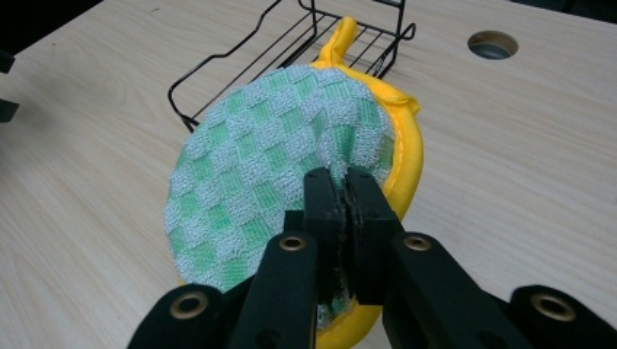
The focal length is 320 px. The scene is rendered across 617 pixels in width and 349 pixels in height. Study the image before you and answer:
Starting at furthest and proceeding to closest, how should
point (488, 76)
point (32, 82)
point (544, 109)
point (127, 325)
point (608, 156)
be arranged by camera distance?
point (32, 82) > point (488, 76) > point (544, 109) > point (608, 156) > point (127, 325)

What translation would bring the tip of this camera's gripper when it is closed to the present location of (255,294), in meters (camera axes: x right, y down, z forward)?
(-0.018, 0.015, -0.057)

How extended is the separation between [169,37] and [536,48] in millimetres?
439

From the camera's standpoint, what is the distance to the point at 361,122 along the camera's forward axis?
0.104m

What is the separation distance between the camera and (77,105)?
14.75 inches

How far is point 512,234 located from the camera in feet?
0.753

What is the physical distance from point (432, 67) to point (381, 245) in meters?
0.308

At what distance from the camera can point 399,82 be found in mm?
326

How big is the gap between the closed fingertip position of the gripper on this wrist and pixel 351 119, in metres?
0.027

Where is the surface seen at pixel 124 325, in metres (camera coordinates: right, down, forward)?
(-0.136, 0.112, 0.232)

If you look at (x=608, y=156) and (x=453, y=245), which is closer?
(x=453, y=245)

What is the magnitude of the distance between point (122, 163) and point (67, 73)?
202 millimetres

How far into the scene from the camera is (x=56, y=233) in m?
0.282

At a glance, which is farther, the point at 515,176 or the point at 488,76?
the point at 488,76

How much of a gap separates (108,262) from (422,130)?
11.62 inches

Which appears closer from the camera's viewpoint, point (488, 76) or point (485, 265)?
point (485, 265)

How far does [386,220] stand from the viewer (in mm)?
74

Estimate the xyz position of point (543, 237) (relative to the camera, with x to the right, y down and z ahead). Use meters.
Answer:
(0.169, 0.046, 0.226)

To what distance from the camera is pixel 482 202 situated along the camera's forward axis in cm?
24.5

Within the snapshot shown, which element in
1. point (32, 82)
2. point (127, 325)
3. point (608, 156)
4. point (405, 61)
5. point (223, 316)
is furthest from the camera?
point (32, 82)

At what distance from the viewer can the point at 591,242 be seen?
0.220 metres

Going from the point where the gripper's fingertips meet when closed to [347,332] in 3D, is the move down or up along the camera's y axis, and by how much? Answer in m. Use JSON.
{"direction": "down", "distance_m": 0.037}

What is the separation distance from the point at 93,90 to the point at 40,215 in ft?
0.551

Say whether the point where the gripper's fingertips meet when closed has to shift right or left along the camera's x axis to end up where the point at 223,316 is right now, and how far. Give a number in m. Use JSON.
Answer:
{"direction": "left", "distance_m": 0.024}

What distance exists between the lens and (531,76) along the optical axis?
0.308 m

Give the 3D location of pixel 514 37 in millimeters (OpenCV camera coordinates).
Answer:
(224, -149, 340)

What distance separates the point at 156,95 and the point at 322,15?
217 mm
